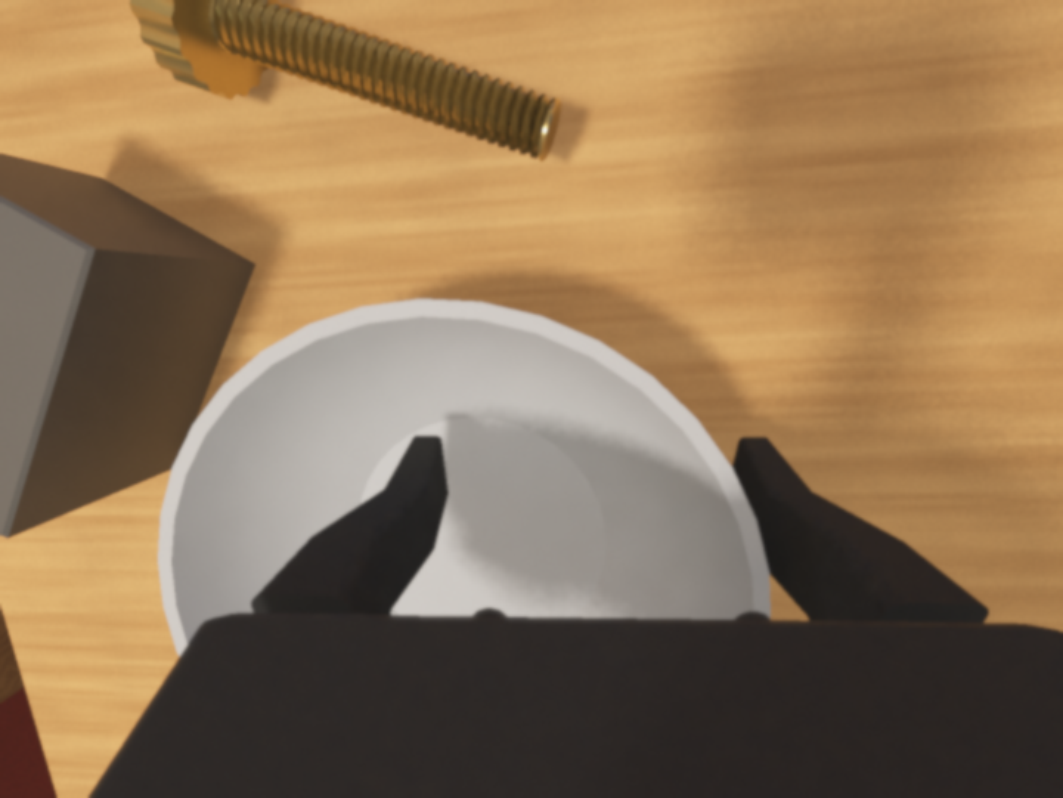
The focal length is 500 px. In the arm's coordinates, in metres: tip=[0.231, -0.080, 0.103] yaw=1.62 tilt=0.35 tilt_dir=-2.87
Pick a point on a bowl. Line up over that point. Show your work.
Bowl: pixel (523, 460)
Where the gripper would land: (587, 459)
Offset right in the picture ≈ -0.015 m
Offset up in the picture ≈ -0.002 m
Picture right, in the arm's axes = (cos(yaw), sin(yaw)) = (cos(1.62), sin(1.62)) = (-0.049, 0.999)
Picture up, in the arm's axes = (-sin(yaw), cos(yaw)) = (-0.999, -0.049)
Move = offset right * picture right + offset up * picture up = -0.015 * (-0.049, 0.999) + (-0.002) * (-0.999, -0.049) = (0.003, -0.015) m
Goal = tip + move = (0.231, -0.080) + (0.003, -0.015) = (0.234, -0.095) m
Distance to move = sqrt(0.003^2 + (-0.015)^2) = 0.015 m
Already lined up (within 0.02 m)? 0.015 < 0.02, so yes
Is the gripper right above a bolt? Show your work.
Bolt: pixel (340, 64)
Where the gripper would land: (587, 459)
Offset right in the picture ≈ -0.049 m
Offset up in the picture ≈ 0.083 m
Picture right, in the arm's axes = (cos(yaw), sin(yaw)) = (cos(1.62), sin(1.62)) = (-0.049, 0.999)
Picture up, in the arm's axes = (-sin(yaw), cos(yaw)) = (-0.999, -0.049)
Move = offset right * picture right + offset up * picture up = -0.049 * (-0.049, 0.999) + 0.083 * (-0.999, -0.049) = (-0.081, -0.053) m
Goal = tip + move = (0.231, -0.080) + (-0.081, -0.053) = (0.150, -0.133) m
Distance to move = sqrt((-0.081)^2 + (-0.053)^2) = 0.097 m
Lined up (within 0.02 m)? 0.097 >= 0.02, so no
